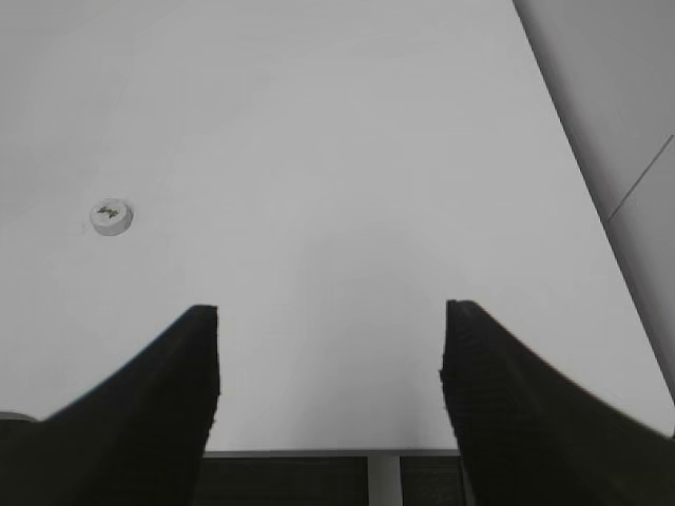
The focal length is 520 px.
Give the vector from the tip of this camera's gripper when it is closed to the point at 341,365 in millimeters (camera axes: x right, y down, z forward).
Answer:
(2, 65, 235)

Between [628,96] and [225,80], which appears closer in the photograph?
[628,96]

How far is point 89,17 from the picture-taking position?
1.850 feet

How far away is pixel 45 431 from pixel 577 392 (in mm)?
78

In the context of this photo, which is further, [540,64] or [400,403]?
[540,64]

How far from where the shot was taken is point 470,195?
0.45 m

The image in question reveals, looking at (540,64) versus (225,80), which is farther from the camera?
(540,64)

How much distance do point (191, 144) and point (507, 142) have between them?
0.957 feet

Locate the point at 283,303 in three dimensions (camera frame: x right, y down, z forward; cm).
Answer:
(-4.2, 5.1, 38.0)

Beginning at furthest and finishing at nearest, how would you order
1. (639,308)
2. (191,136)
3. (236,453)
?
(191,136)
(639,308)
(236,453)

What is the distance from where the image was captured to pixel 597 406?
77 mm

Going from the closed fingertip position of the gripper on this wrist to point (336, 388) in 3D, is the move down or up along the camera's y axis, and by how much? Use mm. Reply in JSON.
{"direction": "down", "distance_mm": 78}

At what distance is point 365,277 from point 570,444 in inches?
12.97

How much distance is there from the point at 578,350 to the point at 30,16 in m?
0.62

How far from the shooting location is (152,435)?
0.08 m

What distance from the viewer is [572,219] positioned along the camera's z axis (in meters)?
0.44

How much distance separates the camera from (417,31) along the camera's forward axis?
58.1 centimetres

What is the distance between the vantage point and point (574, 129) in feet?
1.72

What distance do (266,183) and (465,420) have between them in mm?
359

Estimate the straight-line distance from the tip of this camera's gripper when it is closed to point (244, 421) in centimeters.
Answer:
23.8

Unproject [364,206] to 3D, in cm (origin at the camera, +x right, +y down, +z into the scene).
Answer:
(2.0, -2.3, 43.5)

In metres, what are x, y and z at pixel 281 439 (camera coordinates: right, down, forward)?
(-0.037, 0.129, 0.326)

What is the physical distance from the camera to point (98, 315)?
36.8 centimetres

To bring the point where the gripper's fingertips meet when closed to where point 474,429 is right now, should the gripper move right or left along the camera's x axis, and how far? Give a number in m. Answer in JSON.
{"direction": "right", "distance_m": 0.027}

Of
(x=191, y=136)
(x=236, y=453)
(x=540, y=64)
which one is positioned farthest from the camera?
(x=540, y=64)

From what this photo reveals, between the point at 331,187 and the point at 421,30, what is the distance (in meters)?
0.25

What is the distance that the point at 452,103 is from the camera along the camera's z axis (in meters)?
0.52
